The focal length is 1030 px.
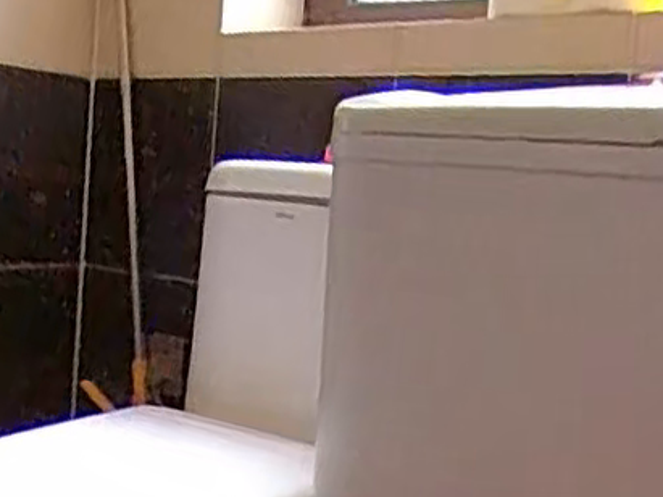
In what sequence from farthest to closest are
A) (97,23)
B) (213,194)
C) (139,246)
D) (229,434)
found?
(97,23) → (139,246) → (213,194) → (229,434)

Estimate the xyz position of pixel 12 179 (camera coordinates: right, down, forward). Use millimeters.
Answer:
(-580, -124, 1842)

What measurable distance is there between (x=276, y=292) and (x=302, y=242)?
0.449 ft

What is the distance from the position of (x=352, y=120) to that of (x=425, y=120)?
0.070 metres

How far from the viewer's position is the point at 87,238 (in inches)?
70.77

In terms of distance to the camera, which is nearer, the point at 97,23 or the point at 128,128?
the point at 128,128

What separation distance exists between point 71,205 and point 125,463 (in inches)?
30.58

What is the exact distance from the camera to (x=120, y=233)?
1708 mm

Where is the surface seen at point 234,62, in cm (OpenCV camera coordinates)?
(-16.0, -30.8, 168.6)

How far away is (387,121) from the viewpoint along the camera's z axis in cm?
80.8

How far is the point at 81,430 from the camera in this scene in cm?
116.4

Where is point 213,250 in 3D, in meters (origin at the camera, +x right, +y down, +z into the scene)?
(-0.164, 0.003, 1.422)

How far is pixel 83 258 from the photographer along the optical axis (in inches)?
70.36

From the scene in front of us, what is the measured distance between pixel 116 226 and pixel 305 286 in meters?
0.527

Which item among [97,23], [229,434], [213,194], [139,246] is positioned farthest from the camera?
[97,23]

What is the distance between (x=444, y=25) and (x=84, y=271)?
0.789 meters

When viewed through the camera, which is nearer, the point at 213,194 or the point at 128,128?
the point at 213,194

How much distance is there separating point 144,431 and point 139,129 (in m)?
0.646

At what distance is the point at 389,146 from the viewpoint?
0.838m

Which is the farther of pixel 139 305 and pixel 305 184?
pixel 139 305

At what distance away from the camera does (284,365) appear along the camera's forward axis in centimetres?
146.3

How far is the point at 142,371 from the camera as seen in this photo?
1699mm

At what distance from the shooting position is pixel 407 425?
1.406 metres
